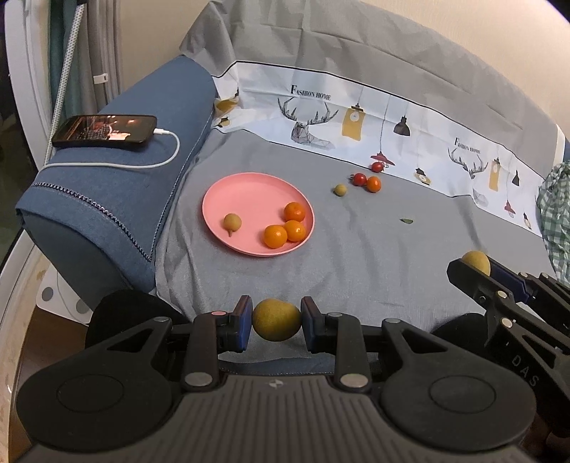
The surface at (455, 268) — depth? Write numbers in words.
six inches
I'd like the distance from the camera to the surface at (199, 35). Write numbers in words.
twenty-two inches
Does the surface at (314, 333) or the surface at (371, 437) sit farther from the camera?
the surface at (314, 333)
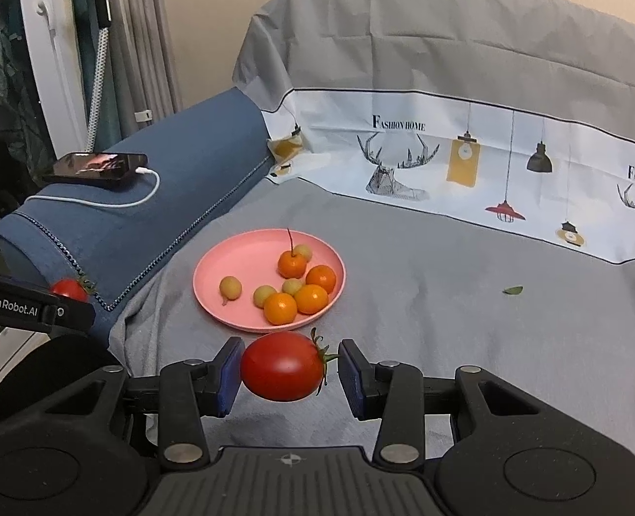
The surface at (455, 163) — depth? Write numbers in words.
twenty-eight inches
I'd like the distance from the camera to the surface at (439, 285). Write numbers in words.
nineteen inches
Does the surface at (574, 187) or the surface at (314, 117) sit farther from the camera?
the surface at (314, 117)
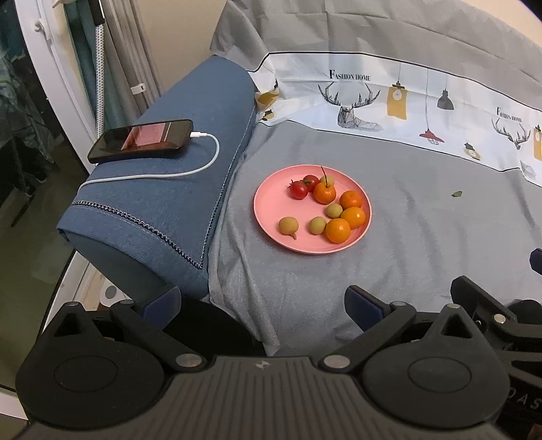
The surface at (63, 246) — depth? Write numbers in words.
thirty-four inches
I'd like the distance from the camera to the surface at (265, 152). Write numbers in words.
twenty inches
Does the surface at (192, 209) or the surface at (70, 232) sit farther from the camera?
the surface at (192, 209)
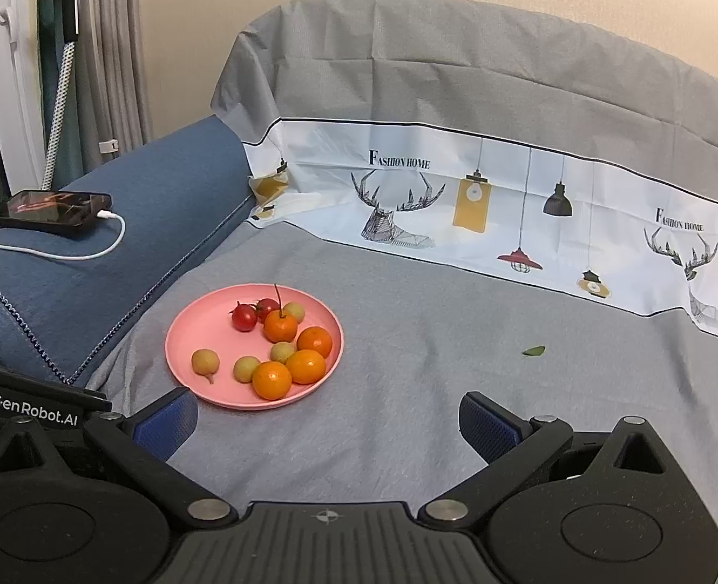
The surface at (119, 312) — depth? Write numbers in words.
sixteen inches
I'd like the distance from the camera to the surface at (217, 485). Write numbers in words.
twelve inches
Does the surface at (414, 330) or the surface at (280, 227) sit farther from the camera?
the surface at (280, 227)
